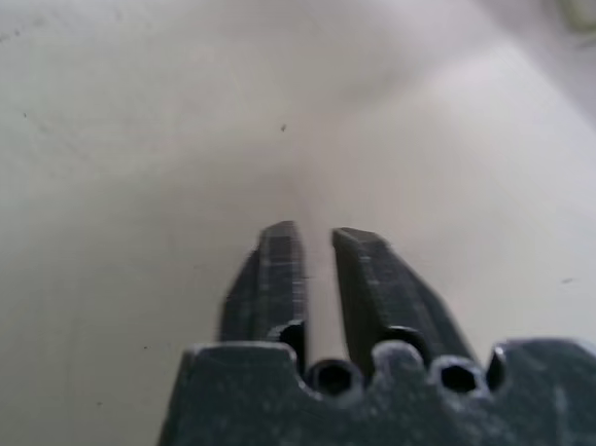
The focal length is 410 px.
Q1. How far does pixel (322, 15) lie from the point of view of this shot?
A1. Approx. 16.4 cm

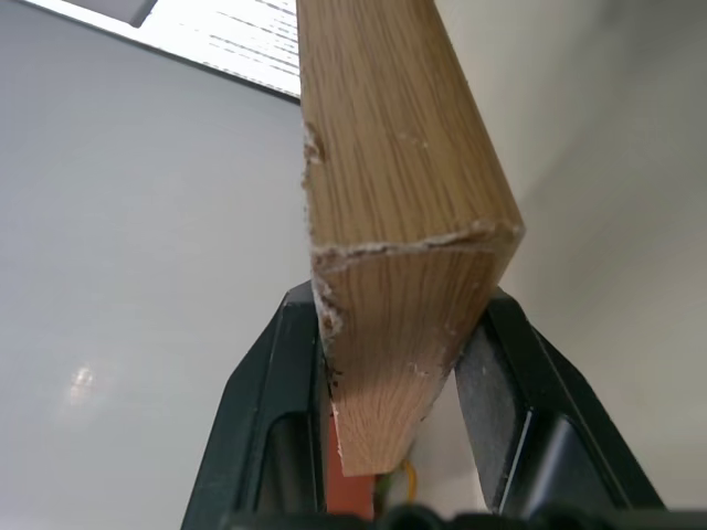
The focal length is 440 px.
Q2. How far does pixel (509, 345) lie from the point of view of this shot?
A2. Approx. 7.1 cm

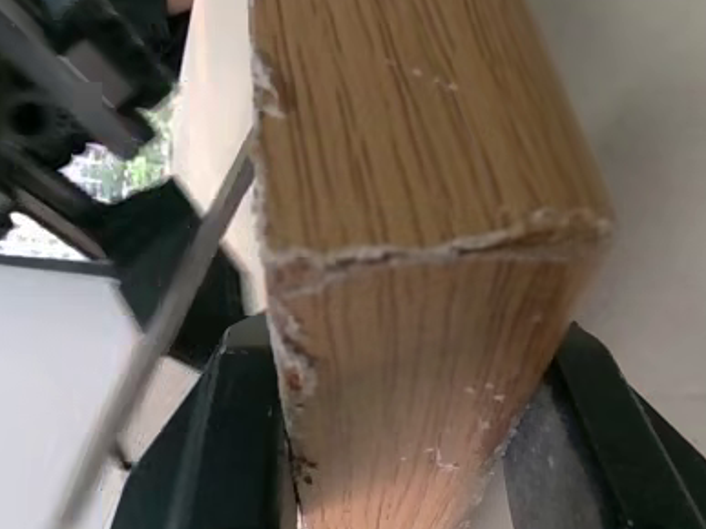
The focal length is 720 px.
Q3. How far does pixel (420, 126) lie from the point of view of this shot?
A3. Approx. 6.7 cm

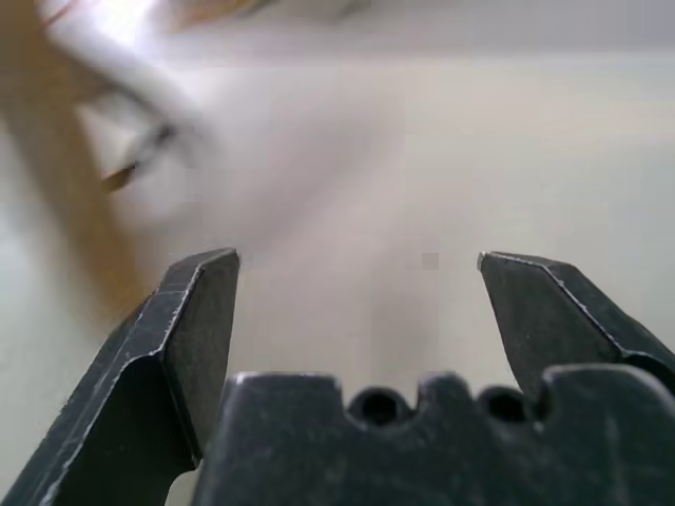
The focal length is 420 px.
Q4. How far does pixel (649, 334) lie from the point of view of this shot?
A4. Approx. 6.2 cm

